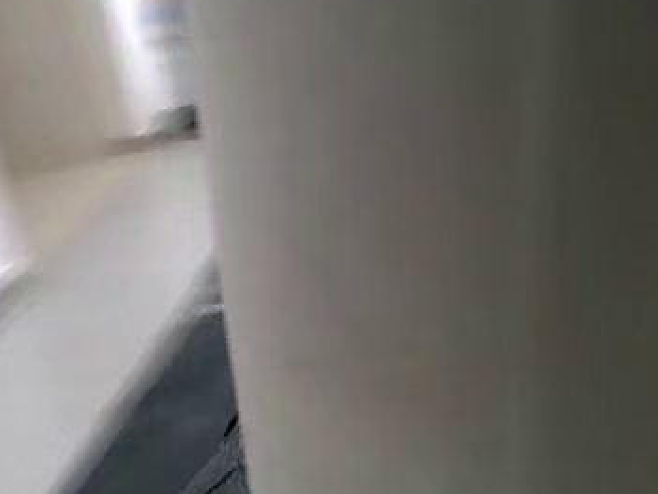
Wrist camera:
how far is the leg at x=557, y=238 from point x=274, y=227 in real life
0.7 in.
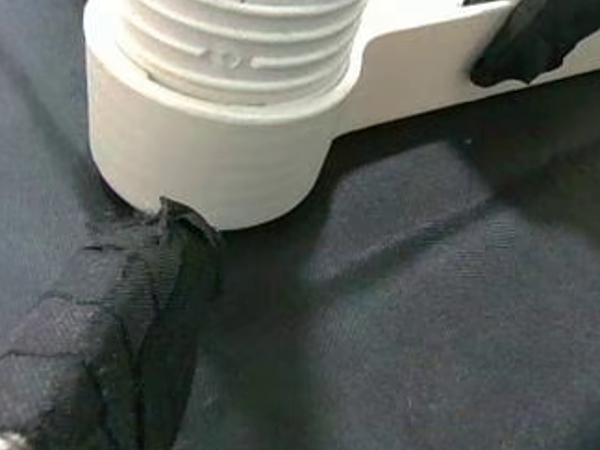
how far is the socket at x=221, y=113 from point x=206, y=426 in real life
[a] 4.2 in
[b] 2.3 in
b
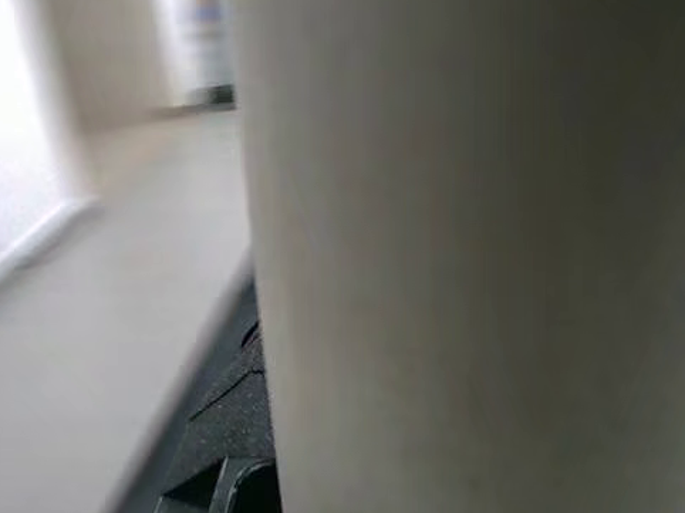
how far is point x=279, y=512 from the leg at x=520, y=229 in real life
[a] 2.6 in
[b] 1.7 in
b
